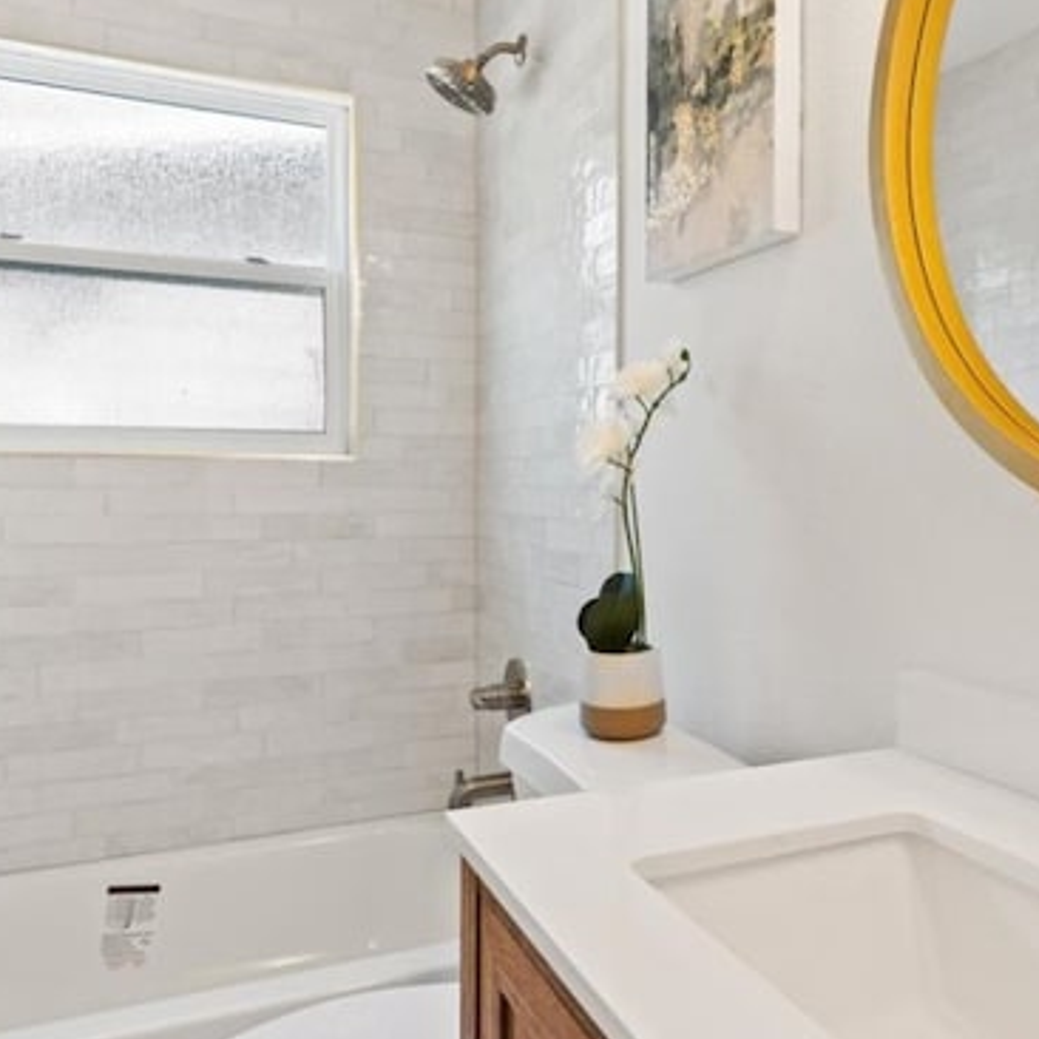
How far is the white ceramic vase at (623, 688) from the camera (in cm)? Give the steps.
Opposite edges: (632, 649), (632, 742)
True size ≈ 12.9 cm
Apparent size = 742 - 649 = 93 px
Focal length ≈ 990 px
Distance from the camera = focal length × true size / apparent size = 990 × 12.9 / 93 = 137.3 cm
